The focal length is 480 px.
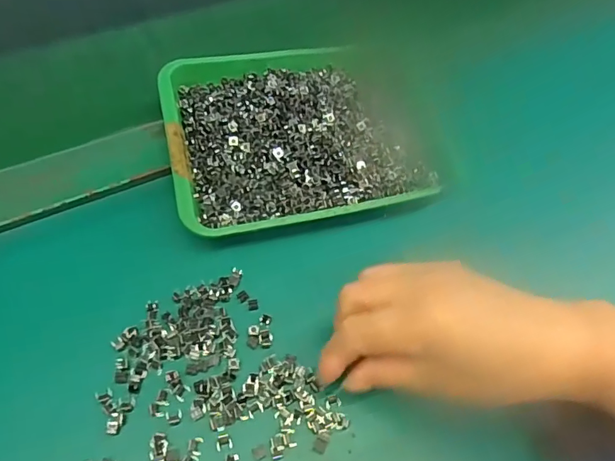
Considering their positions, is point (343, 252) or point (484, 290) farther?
point (343, 252)

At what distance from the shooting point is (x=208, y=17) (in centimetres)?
50.2

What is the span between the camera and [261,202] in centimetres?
34.1

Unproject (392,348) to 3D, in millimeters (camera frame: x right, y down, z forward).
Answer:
(41, 58, 232)

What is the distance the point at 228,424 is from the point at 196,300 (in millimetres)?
81

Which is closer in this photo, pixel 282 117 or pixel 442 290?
pixel 442 290

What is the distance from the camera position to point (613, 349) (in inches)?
8.54

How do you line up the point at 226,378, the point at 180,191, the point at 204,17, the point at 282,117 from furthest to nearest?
the point at 204,17 > the point at 282,117 > the point at 180,191 > the point at 226,378

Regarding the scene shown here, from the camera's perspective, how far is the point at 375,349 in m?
0.23

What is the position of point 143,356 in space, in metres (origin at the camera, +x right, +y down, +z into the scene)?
(-0.099, 0.076, 0.287)

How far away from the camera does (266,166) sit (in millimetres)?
350

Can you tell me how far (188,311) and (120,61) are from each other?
273 millimetres

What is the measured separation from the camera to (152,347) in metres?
0.29

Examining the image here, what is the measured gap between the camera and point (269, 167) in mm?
350

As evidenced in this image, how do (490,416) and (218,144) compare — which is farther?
(218,144)

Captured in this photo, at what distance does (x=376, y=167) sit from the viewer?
363mm

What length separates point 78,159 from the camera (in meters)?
0.36

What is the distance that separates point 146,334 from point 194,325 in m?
0.03

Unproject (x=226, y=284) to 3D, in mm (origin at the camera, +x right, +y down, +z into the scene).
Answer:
(-54, 36, 318)

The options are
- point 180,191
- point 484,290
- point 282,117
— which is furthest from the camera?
point 282,117

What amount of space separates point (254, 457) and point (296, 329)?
3.10 inches

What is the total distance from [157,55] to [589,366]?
43.3cm

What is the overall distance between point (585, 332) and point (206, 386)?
7.94 inches
